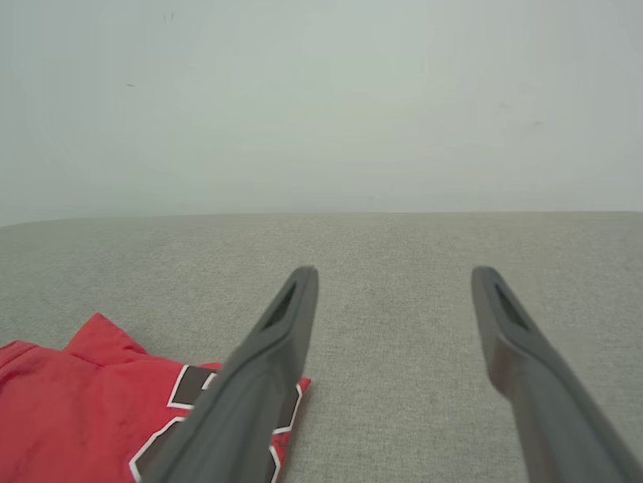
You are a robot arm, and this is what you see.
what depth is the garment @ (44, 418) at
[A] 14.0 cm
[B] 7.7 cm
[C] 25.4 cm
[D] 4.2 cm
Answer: C
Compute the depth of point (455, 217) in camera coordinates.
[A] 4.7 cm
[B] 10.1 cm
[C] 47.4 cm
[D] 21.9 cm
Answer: C
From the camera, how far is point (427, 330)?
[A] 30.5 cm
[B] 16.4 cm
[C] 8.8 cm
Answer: A
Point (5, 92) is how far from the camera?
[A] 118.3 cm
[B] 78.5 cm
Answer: B
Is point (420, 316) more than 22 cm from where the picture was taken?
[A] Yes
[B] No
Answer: A
